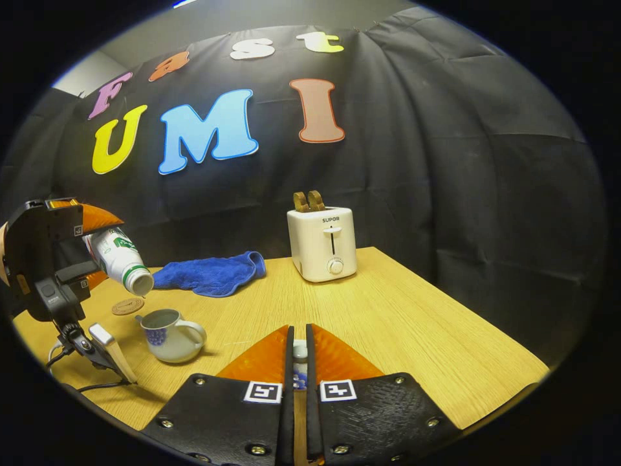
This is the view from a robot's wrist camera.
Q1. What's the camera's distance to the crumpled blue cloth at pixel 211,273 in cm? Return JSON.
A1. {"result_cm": 48.3}

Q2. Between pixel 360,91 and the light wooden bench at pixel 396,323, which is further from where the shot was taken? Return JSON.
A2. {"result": "pixel 360,91"}

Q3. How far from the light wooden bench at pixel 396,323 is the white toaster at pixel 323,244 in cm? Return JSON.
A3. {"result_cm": 22.8}

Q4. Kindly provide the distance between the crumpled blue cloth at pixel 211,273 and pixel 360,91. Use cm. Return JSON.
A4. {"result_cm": 88.5}

